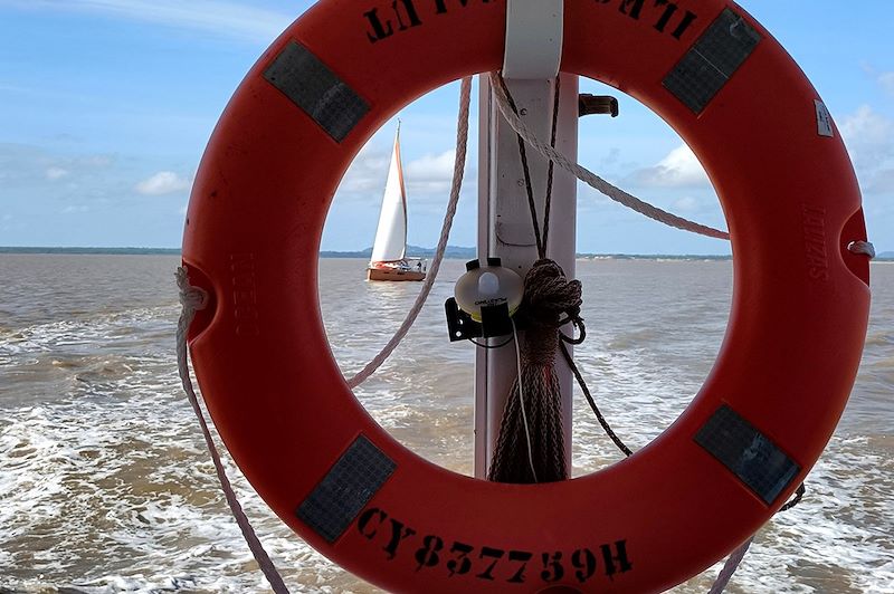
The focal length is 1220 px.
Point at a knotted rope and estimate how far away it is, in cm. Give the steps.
Position in the image: (539, 382)
Edge pixels: (523, 482), (552, 261)
Size in pixels = √((552 − 523)² + (482 − 261)²) = 223 px
Physical size ≈ 25.5 cm
Depth = focal length × physical size ÷ size in pixels = 1220 × 25.5 ÷ 223 = 139.5 cm
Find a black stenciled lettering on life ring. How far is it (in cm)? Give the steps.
Position in the image: (491, 556)
Edge pixels: (359, 534), (631, 569)
Size in pixels = √((631 − 359)² + (569 − 534)²) = 274 px
Physical size ≈ 28.0 cm
Depth = focal length × physical size ÷ size in pixels = 1220 × 28.0 ÷ 274 = 124.7 cm
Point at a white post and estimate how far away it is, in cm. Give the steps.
Position in the image: (519, 231)
Edge pixels: (485, 476), (542, 0)
Size in pixels = √((542 − 485)² + (476 − 0)²) = 479 px
Physical size ≈ 56.8 cm
Depth = focal length × physical size ÷ size in pixels = 1220 × 56.8 ÷ 479 = 144.7 cm
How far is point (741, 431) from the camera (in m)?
1.262
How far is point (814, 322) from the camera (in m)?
1.252
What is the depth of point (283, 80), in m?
1.264
